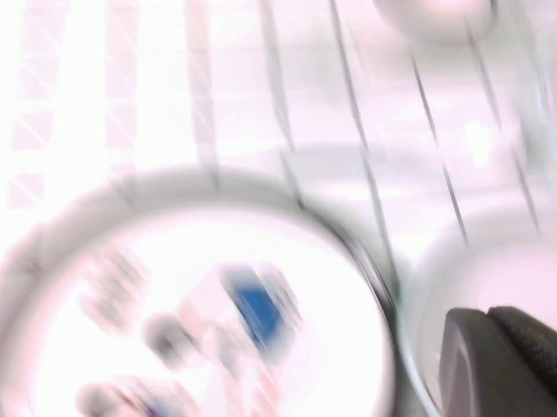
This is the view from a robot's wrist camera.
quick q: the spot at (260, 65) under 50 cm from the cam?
yep

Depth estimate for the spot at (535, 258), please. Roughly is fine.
29 cm

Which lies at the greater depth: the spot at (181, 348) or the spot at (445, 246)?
the spot at (445, 246)

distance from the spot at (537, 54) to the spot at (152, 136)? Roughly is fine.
25 cm

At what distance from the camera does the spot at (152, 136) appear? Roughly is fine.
29 cm

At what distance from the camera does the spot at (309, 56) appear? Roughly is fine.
32 cm

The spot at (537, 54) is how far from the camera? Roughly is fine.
33 cm

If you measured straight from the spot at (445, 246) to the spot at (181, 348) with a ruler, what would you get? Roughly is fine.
15 cm

